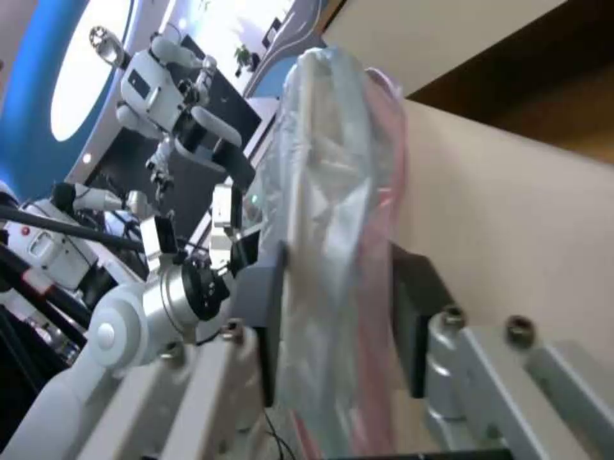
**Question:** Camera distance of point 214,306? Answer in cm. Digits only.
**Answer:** 36.6

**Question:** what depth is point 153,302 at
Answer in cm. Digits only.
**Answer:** 34.3

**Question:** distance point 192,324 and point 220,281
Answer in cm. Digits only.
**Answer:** 5.1

